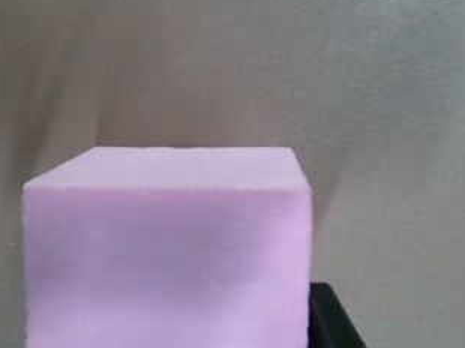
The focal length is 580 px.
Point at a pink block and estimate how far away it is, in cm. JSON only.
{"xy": [170, 255], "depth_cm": 12.2}
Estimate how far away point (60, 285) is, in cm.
12.6
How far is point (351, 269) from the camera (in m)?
0.180
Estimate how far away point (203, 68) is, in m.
0.181
